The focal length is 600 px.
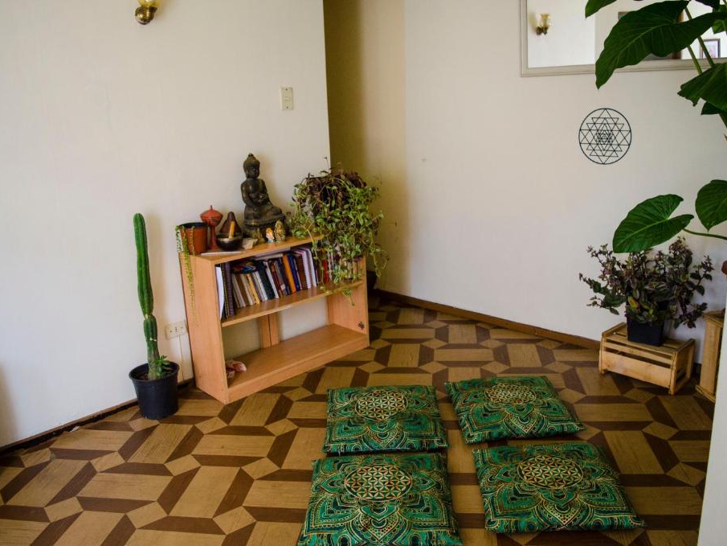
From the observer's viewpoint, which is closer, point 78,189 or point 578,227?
point 78,189

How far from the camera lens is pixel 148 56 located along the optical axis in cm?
285

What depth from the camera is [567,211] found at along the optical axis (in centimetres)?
345

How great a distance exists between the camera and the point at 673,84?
2.93 metres

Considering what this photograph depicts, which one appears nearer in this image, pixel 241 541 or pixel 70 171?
pixel 241 541

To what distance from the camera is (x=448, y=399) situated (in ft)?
9.71

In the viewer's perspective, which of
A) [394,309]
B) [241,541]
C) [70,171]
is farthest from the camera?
[394,309]

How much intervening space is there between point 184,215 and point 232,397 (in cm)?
96

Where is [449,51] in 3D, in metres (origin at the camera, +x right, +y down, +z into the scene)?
(0.55, -1.42, 3.82)

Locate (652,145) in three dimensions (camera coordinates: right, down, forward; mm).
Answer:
(1500, -662, 3049)

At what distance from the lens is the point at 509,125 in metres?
3.60

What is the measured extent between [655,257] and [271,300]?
2.03 m

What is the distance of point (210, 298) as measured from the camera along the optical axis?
2.92 m

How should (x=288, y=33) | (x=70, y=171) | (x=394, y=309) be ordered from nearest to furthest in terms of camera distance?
1. (x=70, y=171)
2. (x=288, y=33)
3. (x=394, y=309)

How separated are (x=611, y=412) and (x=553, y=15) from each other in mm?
2135

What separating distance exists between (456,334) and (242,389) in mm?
1457

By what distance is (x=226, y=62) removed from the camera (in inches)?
123

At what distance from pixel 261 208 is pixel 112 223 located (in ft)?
2.46

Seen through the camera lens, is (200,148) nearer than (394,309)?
Yes

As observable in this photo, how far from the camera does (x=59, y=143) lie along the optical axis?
104 inches

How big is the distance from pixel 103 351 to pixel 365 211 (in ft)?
4.97

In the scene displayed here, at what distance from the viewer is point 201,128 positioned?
10.1 feet

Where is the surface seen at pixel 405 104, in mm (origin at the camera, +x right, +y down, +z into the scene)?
(293, -1175, 4169)
